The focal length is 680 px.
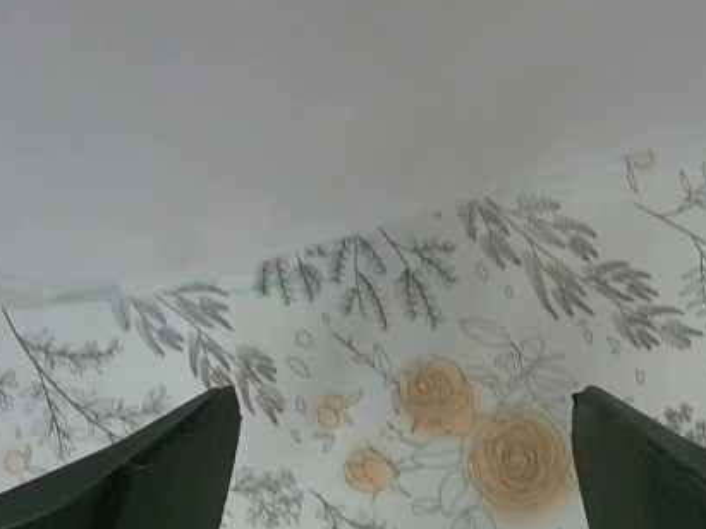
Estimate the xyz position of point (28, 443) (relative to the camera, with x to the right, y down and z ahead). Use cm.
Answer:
(-13.1, 7.3, 27.6)

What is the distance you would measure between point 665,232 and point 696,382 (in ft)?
0.191

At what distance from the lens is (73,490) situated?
8.8 centimetres

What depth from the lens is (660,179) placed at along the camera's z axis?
256mm

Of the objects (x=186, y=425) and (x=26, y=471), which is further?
(x=26, y=471)

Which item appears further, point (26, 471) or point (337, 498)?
point (26, 471)

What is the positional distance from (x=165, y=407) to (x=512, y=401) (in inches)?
5.39

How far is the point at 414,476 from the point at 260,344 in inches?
3.14

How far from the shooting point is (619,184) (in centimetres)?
25.8

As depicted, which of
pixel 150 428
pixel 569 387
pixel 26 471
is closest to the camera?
pixel 150 428

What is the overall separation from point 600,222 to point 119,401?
203 millimetres

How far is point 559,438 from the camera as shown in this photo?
245 millimetres

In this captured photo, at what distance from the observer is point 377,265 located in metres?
0.267

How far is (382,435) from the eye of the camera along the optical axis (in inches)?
10.06

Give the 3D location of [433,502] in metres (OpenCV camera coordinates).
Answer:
(0.031, 0.091, 0.248)

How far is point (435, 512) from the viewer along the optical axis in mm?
248

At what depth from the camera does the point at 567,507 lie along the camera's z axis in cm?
24.1

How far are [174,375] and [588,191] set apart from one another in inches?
7.05

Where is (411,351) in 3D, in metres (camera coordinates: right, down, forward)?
(0.023, 0.034, 0.259)

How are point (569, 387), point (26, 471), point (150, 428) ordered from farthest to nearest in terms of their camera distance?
1. point (26, 471)
2. point (569, 387)
3. point (150, 428)

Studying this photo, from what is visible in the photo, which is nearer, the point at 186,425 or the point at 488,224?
the point at 186,425

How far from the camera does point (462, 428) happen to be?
0.251 metres
